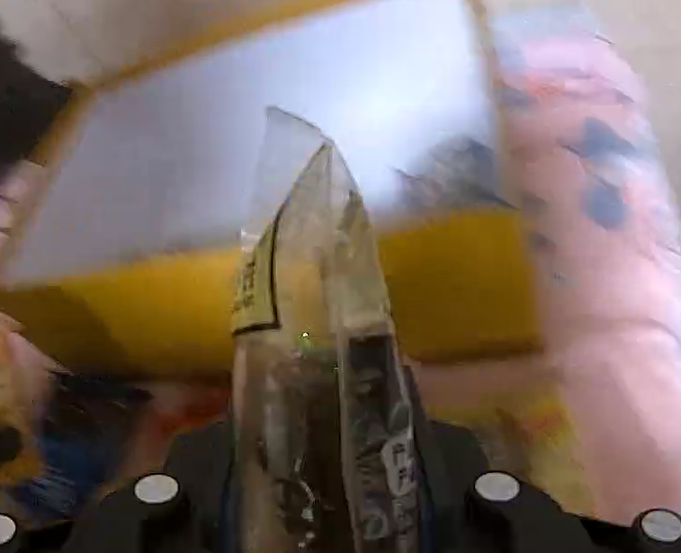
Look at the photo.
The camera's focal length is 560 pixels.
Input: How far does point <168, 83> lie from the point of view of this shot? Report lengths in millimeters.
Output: around 422 mm
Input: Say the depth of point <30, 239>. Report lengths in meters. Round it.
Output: around 0.35 m
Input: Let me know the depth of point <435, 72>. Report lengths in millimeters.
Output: around 390 mm
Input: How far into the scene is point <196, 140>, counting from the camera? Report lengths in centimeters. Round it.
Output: around 47 cm
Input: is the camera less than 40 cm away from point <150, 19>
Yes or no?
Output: no
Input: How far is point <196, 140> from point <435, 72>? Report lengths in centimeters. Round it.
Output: around 22 cm
